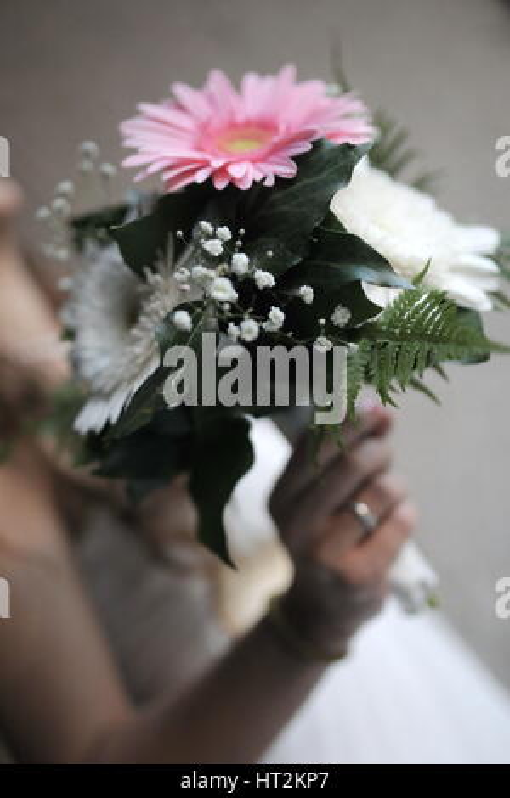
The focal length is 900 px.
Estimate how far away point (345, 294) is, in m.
0.373
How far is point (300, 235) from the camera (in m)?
0.377
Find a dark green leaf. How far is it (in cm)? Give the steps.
Location: (218, 471)
Edge pixels: (211, 549), (223, 411)
Apparent size = sqrt((223 - 211)^2 + (549 - 411)^2) = 139 px
True size: about 6.6 cm
Distance from the camera = focal length * true size / apparent size = 900 * 6.6 / 139 = 42.7 cm
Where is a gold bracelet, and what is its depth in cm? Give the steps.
Location: (296, 637)
Edge pixels: (267, 612), (330, 663)
Apparent size = sqrt((330 - 267)^2 + (663 - 612)^2) = 81 px
True size: about 4.8 cm
Distance from the camera = focal length * true size / apparent size = 900 * 4.8 / 81 = 53.3 cm
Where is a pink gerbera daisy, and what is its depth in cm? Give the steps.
Location: (240, 129)
Edge pixels: (126, 145), (366, 111)
Apparent size = sqrt((366 - 126)^2 + (145 - 111)^2) = 242 px
True size: about 10.9 cm
Distance from the camera = focal length * true size / apparent size = 900 * 10.9 / 242 = 40.5 cm
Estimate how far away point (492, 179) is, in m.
0.688
